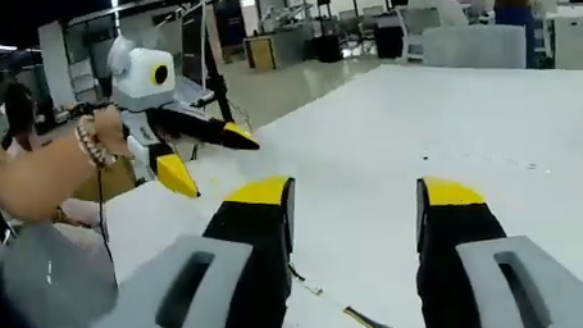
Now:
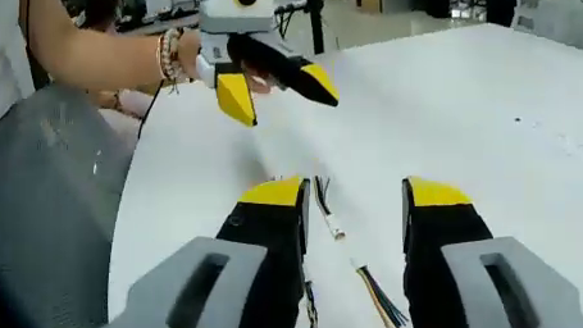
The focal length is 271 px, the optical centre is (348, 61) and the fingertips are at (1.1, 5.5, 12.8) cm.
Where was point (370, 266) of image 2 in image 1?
[353, 306]
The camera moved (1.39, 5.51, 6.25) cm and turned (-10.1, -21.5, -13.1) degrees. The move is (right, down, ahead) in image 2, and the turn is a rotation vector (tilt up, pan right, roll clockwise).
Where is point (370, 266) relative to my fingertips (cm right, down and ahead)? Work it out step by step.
Same point in image 1: (353, 306)
Lens distortion: too large to triangulate
Depth ≈ 18.7 cm
Right of the camera ≈ 1.9 cm
Down from the camera ≈ 18.0 cm
From the fingertips = (right, down, depth) − fingertips = (1.9, 18.0, 18.7) − (1.1, 5.5, 12.8) = (0.8, 12.5, 5.9) cm
Between the fingers? no
